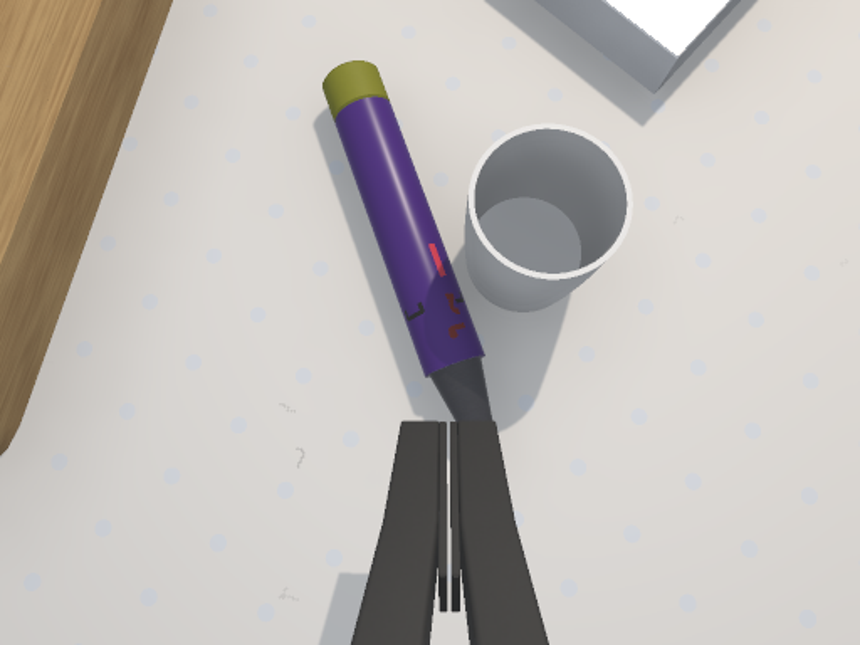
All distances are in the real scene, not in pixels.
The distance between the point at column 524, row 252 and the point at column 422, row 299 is 0.037m.
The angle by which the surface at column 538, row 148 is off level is 89 deg.
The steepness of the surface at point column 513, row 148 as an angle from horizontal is 89 deg.
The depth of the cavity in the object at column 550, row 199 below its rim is 0.041m.
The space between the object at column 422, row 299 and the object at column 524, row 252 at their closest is 0.005m.
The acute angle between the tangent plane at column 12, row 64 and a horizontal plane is 0 deg.
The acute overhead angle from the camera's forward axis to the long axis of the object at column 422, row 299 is 19 deg.
